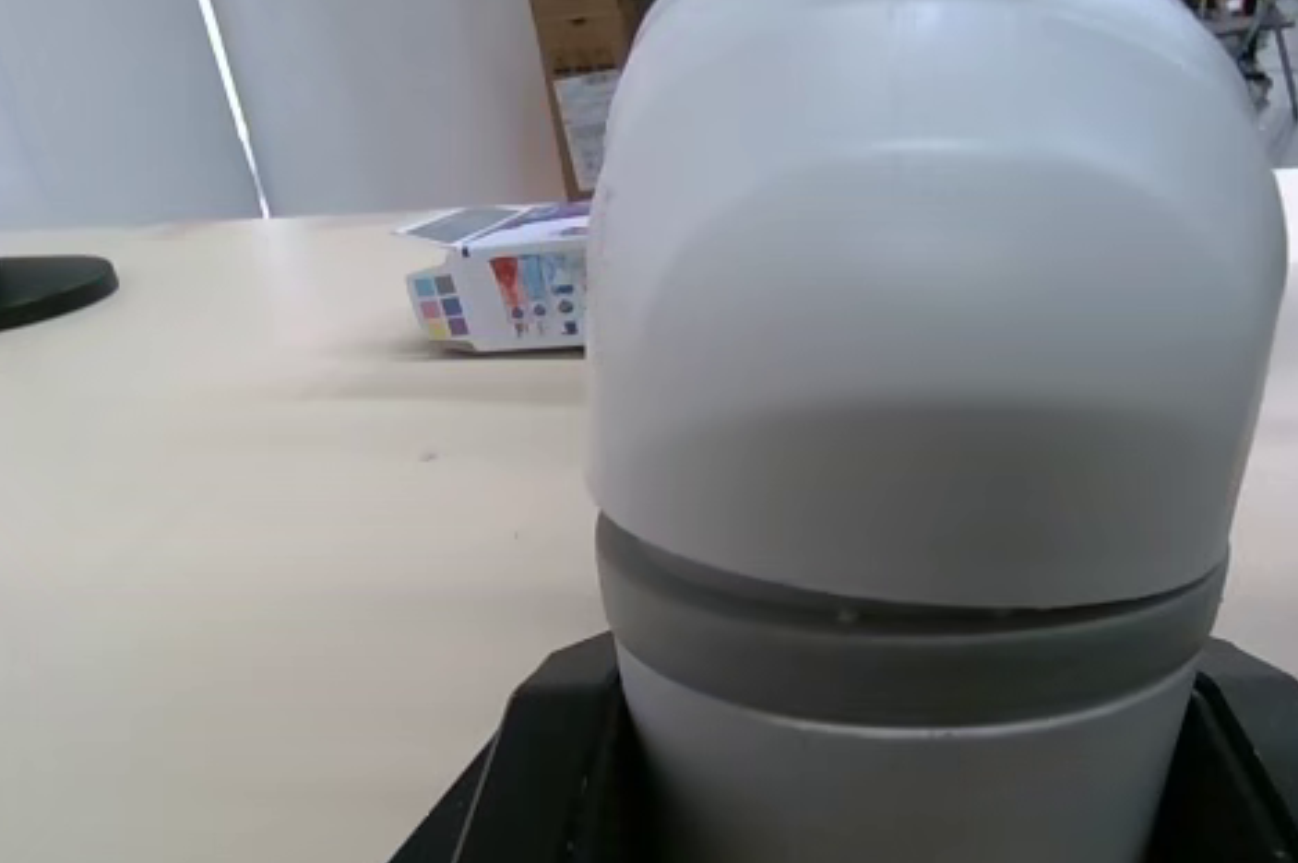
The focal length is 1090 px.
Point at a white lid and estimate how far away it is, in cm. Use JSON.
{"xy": [1044, 269], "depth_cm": 5.7}
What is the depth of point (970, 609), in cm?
6.2
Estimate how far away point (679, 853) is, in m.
0.078
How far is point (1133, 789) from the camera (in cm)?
7.2
